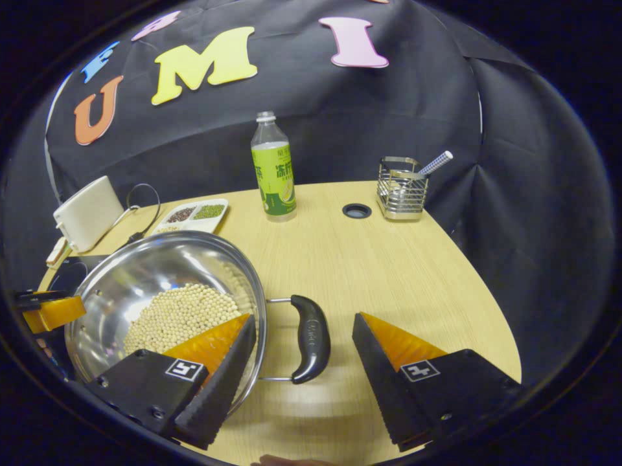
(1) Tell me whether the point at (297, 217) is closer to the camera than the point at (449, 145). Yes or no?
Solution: yes
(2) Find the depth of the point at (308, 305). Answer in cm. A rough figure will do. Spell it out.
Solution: fifteen centimetres
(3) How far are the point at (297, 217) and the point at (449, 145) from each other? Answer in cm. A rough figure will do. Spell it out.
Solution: sixty-one centimetres
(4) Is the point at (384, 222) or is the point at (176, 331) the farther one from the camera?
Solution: the point at (384, 222)
